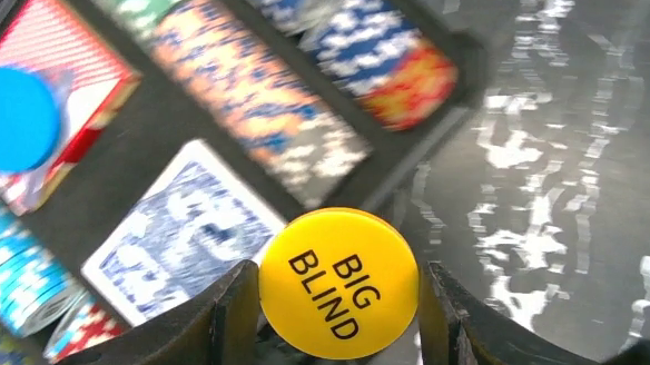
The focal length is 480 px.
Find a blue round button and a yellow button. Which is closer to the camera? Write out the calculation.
Blue round button: pixel (11, 109), depth ≈ 21.9 cm
Yellow button: pixel (338, 274), depth ≈ 14.1 cm
Depths: 14.1 < 21.9
Closer to the camera: yellow button
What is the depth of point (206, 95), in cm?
21.5
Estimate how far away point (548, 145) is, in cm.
25.9
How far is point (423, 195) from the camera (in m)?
0.270
